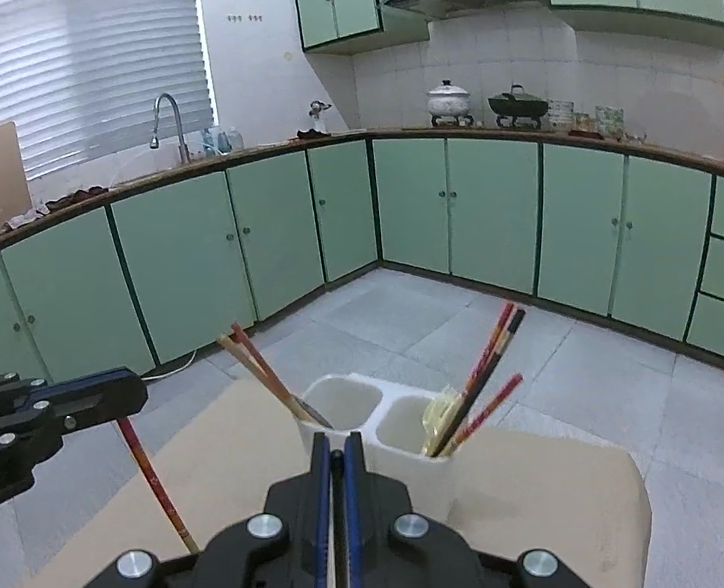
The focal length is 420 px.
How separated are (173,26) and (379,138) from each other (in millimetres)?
1267

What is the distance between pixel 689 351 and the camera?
4.290 ft

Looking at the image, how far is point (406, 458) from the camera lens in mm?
299

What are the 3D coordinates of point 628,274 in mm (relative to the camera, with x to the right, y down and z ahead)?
(1072, -112, 1425)

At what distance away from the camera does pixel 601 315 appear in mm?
1578

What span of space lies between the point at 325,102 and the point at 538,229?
160.4 centimetres

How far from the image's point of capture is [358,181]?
2.132 m

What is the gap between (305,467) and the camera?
44.1 cm

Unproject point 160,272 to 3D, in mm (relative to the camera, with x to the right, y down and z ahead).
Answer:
(-757, -97, 1448)

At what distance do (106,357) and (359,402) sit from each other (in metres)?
1.364

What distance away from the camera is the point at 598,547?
295mm

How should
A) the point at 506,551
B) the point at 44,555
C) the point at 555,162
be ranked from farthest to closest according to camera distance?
the point at 555,162, the point at 44,555, the point at 506,551

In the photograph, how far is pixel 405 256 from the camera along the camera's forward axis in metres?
2.256

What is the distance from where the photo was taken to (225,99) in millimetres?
2015

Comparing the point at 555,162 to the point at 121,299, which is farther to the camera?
the point at 555,162

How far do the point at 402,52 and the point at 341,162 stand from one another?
99.6cm

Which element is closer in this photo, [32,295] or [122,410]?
[122,410]

